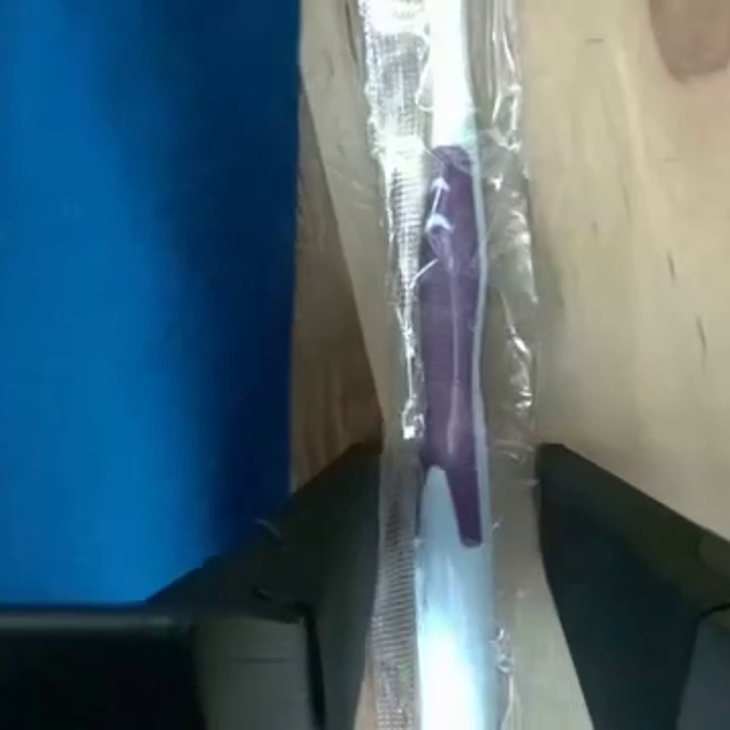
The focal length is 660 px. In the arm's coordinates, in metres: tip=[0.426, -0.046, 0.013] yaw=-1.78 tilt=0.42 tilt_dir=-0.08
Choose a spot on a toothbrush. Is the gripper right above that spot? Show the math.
Toothbrush: pixel (459, 676)
Going straight down, the gripper lands at: (462, 485)
Offset right in the picture ≈ 0.000 m
Offset up in the picture ≈ -0.032 m
Picture right, in the arm's axes = (cos(yaw), sin(yaw)) = (cos(-1.78), sin(-1.78)) = (-0.208, -0.978)
Picture up, in the arm's axes = (-sin(yaw), cos(yaw)) = (0.978, -0.208)
Move = offset right · picture right + offset up · picture up = 0.000 · (-0.208, -0.978) + (-0.032) · (0.978, -0.208) = (-0.031, 0.007) m
New position = tip + move = (0.426, -0.046) + (-0.031, 0.007) = (0.395, -0.039) m
Distance to move = √((-0.031)² + 0.007²) = 0.032 m
Lined up (within 0.02 m)? 0.032 ≥ 0.02, so no
